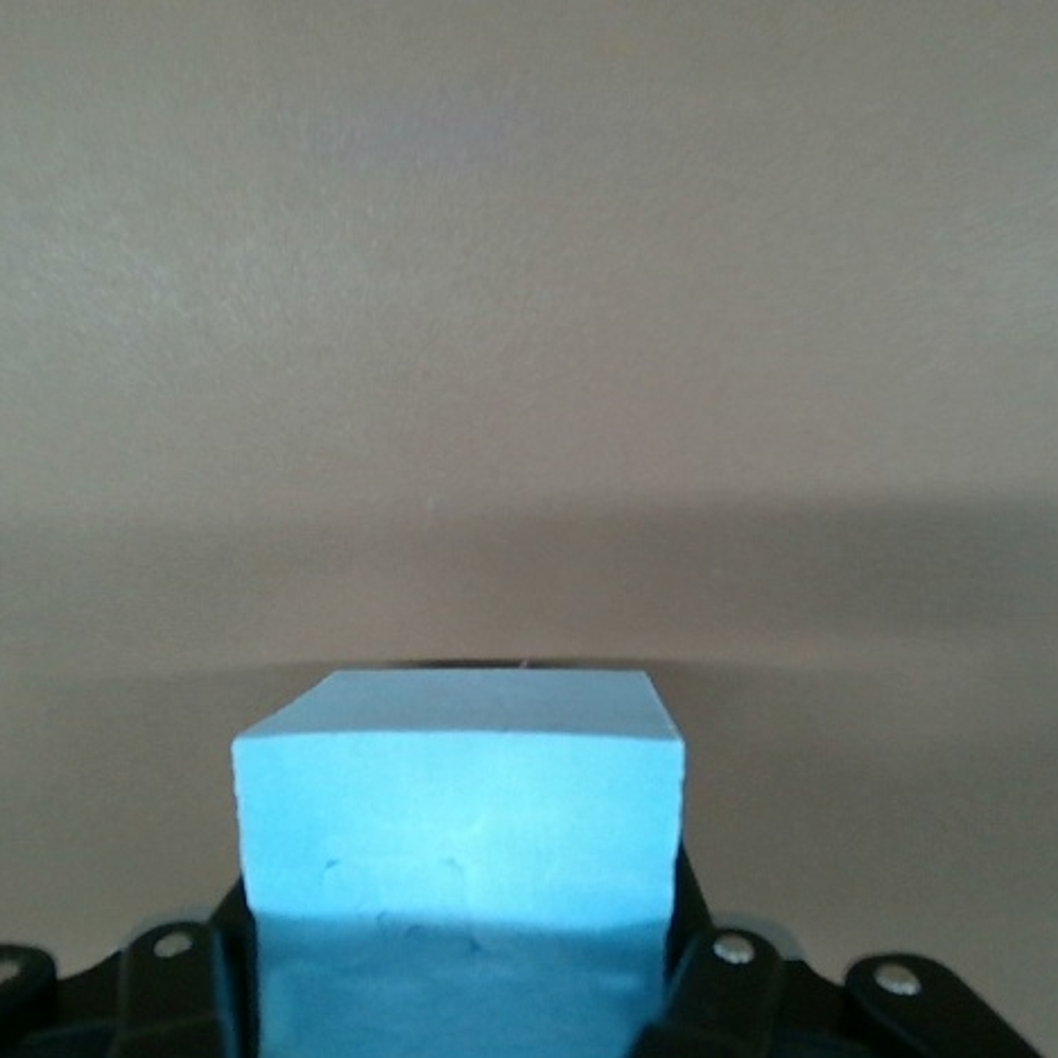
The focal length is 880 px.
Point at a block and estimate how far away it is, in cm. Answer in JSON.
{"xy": [457, 835], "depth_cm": 11.9}
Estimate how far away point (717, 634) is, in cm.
19.5
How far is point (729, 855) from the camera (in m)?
0.203
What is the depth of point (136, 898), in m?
0.208
